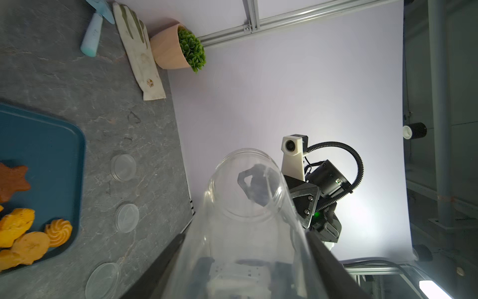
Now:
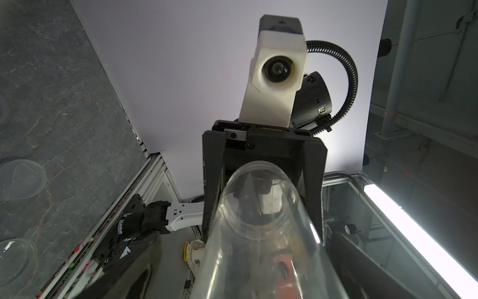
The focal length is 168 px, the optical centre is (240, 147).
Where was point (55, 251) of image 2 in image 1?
[126, 284]
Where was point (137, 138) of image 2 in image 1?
[189, 197]
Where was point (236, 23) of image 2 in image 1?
[276, 117]
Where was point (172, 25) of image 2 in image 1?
[231, 117]
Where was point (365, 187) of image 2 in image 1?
[420, 283]
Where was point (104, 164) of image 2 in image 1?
[167, 215]
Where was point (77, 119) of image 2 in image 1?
[161, 178]
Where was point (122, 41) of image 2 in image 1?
[196, 127]
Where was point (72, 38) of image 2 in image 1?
[170, 126]
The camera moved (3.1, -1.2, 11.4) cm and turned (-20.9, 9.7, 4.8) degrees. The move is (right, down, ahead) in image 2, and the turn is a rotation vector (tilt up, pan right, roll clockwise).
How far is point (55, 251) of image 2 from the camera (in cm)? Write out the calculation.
In image 1: (126, 284)
Lens distortion: small, but non-square pixels can throw off triangulation
Depth by eye: about 32.0 cm
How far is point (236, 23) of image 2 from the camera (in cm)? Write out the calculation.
In image 1: (276, 117)
Lens distortion: small, but non-square pixels can throw off triangulation
Depth by eye: about 53.6 cm
